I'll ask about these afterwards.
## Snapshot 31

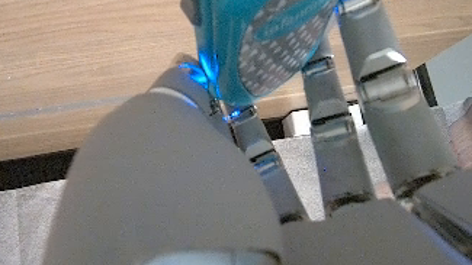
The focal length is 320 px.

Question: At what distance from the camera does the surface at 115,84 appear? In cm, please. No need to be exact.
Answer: 36 centimetres

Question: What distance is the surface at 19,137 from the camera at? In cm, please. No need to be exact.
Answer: 49 centimetres

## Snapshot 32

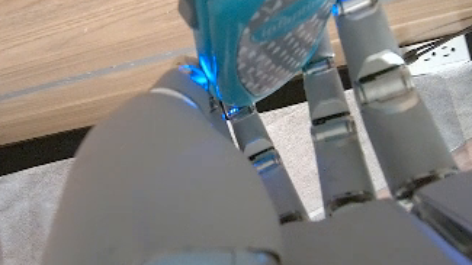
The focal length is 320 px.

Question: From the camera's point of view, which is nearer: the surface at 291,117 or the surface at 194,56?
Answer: The surface at 194,56

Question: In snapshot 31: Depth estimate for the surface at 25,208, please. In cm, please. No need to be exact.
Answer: 56 centimetres

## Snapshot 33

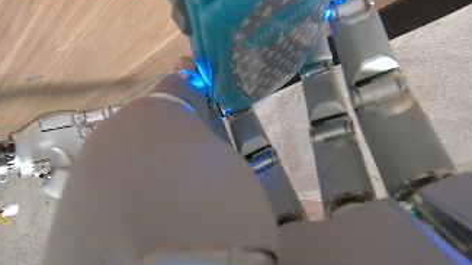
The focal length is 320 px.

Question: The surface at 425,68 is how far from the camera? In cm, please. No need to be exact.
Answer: 52 centimetres

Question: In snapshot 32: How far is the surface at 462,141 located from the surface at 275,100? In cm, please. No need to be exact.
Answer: 32 centimetres

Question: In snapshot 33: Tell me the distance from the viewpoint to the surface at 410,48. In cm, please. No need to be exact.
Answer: 53 centimetres

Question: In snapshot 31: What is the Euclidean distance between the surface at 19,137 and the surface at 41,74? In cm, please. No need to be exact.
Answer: 25 centimetres

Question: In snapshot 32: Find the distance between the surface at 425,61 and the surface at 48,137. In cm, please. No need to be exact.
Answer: 72 centimetres

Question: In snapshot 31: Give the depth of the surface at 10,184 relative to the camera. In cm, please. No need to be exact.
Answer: 58 centimetres

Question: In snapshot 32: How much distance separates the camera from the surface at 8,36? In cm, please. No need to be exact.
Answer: 28 centimetres

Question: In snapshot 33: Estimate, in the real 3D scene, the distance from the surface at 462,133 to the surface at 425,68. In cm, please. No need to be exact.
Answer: 10 centimetres

